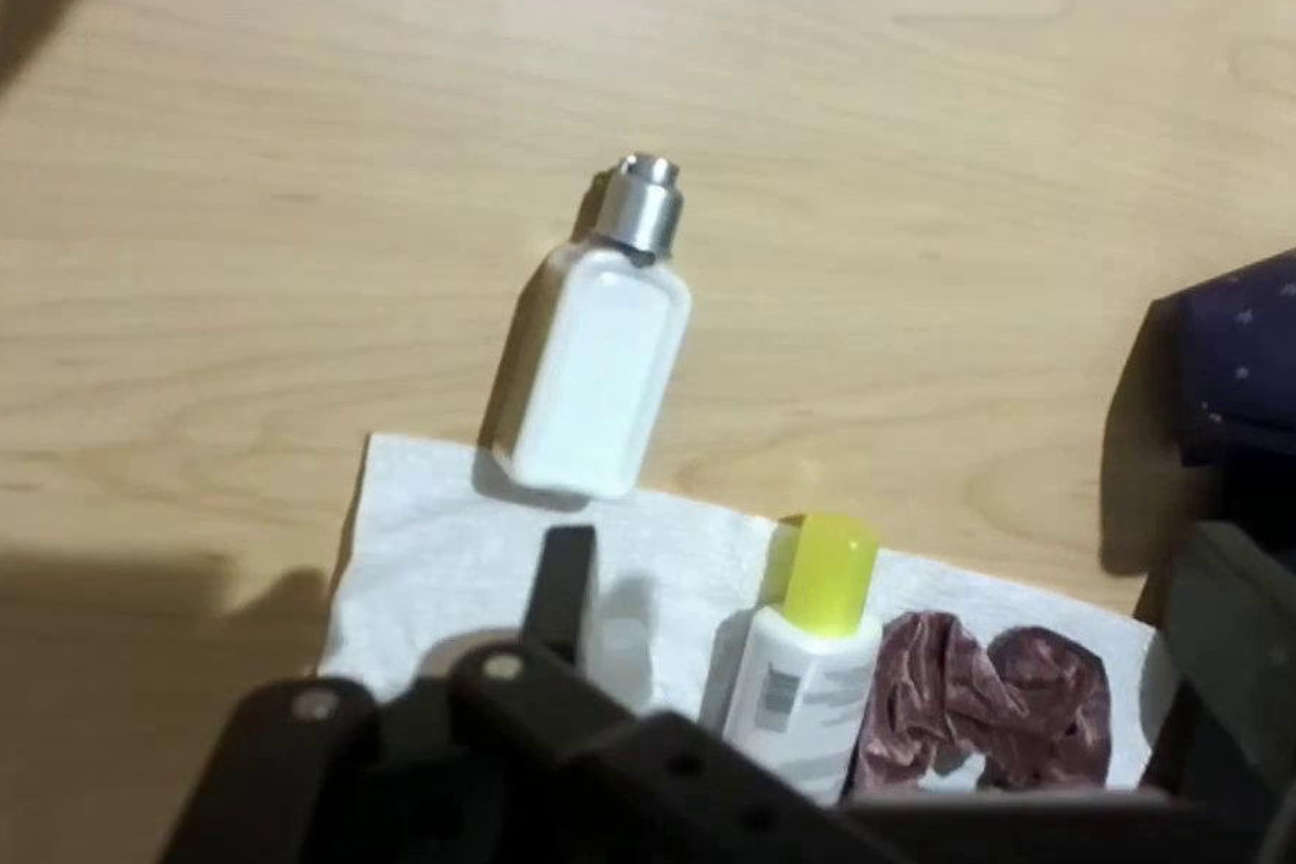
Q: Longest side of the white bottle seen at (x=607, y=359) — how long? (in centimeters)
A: about 8.2 centimeters
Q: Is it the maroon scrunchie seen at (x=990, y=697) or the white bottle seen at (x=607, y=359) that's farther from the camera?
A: the maroon scrunchie
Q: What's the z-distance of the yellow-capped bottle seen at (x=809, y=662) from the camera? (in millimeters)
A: about 284 millimeters
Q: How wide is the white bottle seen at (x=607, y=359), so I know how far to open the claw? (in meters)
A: about 0.041 meters
